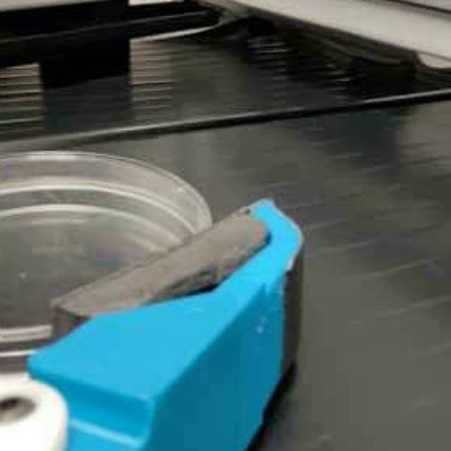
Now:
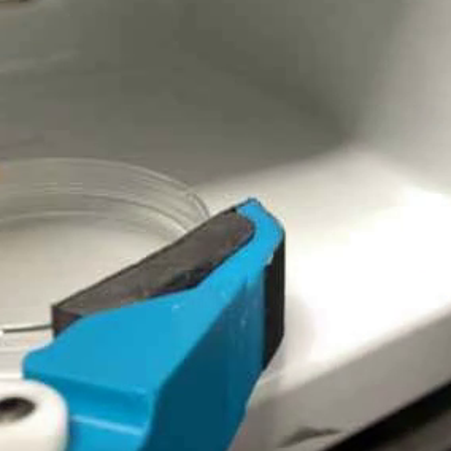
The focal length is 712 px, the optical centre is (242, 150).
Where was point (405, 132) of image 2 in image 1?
out of view
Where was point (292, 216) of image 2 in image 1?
out of view
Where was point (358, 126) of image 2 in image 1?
out of view
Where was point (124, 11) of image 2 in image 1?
out of view
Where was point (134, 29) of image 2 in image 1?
out of view
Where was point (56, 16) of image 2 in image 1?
out of view
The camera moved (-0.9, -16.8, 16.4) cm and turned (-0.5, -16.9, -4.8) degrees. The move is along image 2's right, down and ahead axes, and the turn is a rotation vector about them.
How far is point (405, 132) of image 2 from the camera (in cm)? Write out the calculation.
Match in image 1: out of view, so can't triangulate
Depth by eye ≈ 29.4 cm
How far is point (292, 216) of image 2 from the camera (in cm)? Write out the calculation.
Match in image 1: out of view, so can't triangulate
Depth by eye ≈ 27.3 cm
